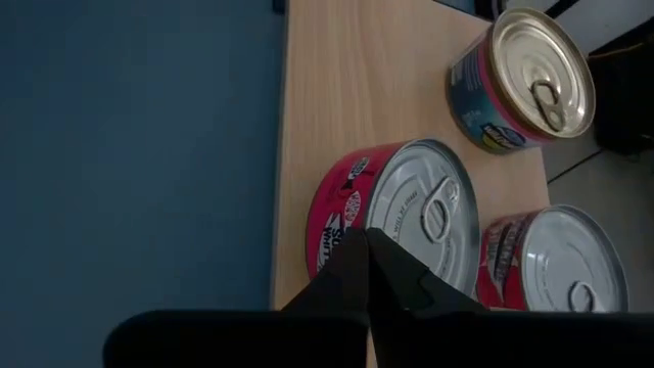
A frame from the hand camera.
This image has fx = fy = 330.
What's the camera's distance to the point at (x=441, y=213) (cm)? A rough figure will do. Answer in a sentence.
In camera coordinates, the point at (x=441, y=213) has a depth of 13 centimeters.
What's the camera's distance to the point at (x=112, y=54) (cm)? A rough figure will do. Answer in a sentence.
In camera coordinates, the point at (x=112, y=54) has a depth of 19 centimeters.
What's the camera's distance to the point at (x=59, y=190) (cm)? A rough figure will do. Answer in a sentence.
In camera coordinates, the point at (x=59, y=190) has a depth of 17 centimeters.
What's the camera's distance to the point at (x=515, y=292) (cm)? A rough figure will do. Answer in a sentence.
In camera coordinates, the point at (x=515, y=292) has a depth of 17 centimeters.
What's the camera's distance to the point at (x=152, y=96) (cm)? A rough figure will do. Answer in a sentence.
In camera coordinates, the point at (x=152, y=96) has a depth of 19 centimeters.
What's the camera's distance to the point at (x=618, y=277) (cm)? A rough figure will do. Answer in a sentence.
In camera coordinates, the point at (x=618, y=277) has a depth of 20 centimeters.
